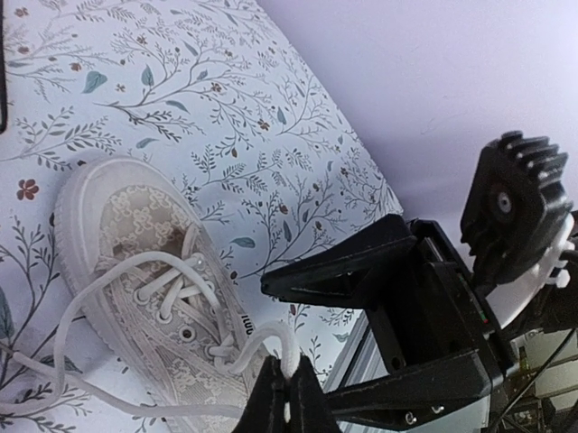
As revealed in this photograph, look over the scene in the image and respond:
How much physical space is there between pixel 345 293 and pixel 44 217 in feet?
0.648

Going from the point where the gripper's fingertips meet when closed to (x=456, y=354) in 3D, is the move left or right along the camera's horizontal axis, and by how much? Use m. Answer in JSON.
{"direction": "right", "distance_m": 0.071}

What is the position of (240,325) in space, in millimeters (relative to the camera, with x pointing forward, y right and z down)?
(174, -27, 67)

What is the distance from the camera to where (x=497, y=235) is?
0.099m

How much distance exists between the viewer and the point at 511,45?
0.401 meters

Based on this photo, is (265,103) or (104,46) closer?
(104,46)

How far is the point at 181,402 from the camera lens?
13.0 centimetres

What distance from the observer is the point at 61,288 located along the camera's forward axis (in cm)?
15.2

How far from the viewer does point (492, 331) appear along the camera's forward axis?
0.115 meters

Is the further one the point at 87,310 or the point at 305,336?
the point at 305,336

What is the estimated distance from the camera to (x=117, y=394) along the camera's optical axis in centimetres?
14.8

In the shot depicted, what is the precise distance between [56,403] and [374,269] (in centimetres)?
20.0

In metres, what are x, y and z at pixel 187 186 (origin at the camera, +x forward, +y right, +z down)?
(0.255, -0.085, -0.022)

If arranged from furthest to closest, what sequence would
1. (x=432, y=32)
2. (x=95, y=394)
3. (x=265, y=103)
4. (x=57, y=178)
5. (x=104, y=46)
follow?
(x=432, y=32), (x=265, y=103), (x=104, y=46), (x=57, y=178), (x=95, y=394)

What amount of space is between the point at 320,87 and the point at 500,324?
52.6 cm

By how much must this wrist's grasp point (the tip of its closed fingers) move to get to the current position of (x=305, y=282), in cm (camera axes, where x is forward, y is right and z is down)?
(5.6, 0.9, -1.7)

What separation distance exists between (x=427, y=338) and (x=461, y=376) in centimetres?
4.2

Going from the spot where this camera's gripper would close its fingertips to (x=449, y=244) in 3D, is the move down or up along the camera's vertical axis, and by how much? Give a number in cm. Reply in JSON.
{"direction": "up", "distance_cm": 3.4}

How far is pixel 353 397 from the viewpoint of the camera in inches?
3.80

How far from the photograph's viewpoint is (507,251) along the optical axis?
0.308 ft

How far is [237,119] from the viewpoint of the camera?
342 mm

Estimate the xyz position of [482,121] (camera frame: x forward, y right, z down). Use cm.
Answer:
(49.8, 38.1, -17.6)

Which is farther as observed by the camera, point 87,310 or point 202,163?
point 202,163

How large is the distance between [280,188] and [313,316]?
14.3cm

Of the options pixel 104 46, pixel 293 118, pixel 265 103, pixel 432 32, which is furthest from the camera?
pixel 432 32

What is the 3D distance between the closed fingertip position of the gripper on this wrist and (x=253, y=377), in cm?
7.2

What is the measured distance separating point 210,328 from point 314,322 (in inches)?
6.37
